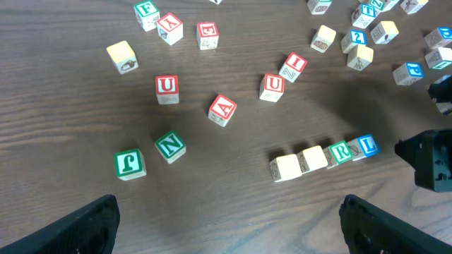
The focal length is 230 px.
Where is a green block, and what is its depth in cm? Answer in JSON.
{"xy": [170, 144], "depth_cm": 28.9}
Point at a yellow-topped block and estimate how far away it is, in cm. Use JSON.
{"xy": [120, 50], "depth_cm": 32.4}
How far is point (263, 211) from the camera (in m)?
0.31
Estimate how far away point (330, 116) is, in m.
0.38
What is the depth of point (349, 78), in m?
0.42
